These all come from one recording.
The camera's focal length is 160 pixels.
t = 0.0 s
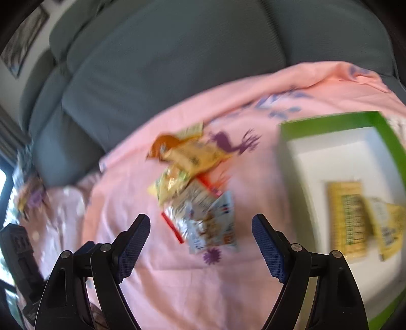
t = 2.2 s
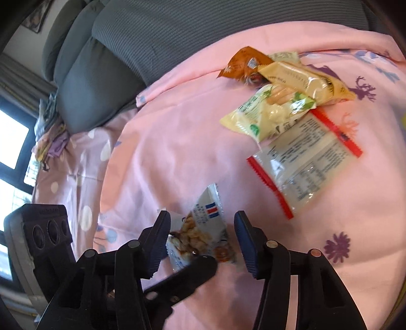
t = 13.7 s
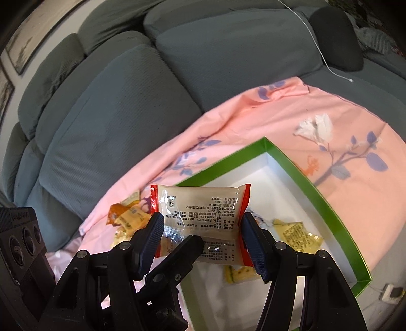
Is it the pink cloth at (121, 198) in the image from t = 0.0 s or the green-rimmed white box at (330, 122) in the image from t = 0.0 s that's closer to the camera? Pretty sure it's the green-rimmed white box.
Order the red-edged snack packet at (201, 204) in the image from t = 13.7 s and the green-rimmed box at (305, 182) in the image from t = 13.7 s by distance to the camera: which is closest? The nearer one is the red-edged snack packet.
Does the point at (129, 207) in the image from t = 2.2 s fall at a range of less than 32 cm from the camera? yes
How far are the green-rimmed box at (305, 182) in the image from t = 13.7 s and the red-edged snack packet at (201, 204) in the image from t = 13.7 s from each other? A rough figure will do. Somewhere around 15 cm.
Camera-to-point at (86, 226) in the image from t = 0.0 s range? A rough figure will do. The point at (86, 226) in the image from t = 0.0 s sits about 33 cm away.
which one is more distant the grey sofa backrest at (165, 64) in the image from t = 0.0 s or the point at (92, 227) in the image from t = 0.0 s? That's the point at (92, 227) in the image from t = 0.0 s.
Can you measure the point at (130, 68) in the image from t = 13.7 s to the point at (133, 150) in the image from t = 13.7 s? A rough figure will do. It's about 25 cm.
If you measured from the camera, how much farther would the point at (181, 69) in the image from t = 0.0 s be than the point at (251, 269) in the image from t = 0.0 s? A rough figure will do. By about 14 cm.
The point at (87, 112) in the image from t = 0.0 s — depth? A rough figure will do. Its depth is about 36 cm.
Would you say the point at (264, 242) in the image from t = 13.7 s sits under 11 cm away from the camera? yes
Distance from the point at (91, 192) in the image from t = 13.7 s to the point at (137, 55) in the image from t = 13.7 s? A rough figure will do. I'd say 48 cm.
